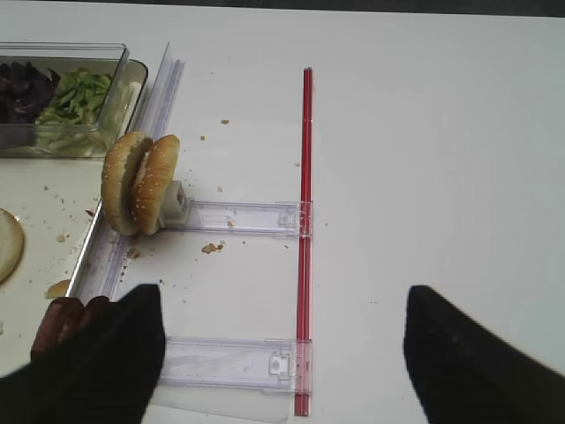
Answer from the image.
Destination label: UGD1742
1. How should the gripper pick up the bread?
Gently, without squashing it.
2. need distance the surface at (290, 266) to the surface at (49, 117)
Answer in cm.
Around 29.5cm
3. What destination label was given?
The destination label is UGD1742.
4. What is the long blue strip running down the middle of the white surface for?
The long strip down the middle is red, not blue, and its purpose isn't clear from the photo.
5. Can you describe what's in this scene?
A white work surface has clear plastic strips and a long red strip on it, with two bun pieces standing upright near the left side. Leafy greens sit in a clear container at the upper left, and brown, rounded pieces lie at the lower left. Crumbs are scattered around, and two dark, blurry shapes show at the bottom edge.
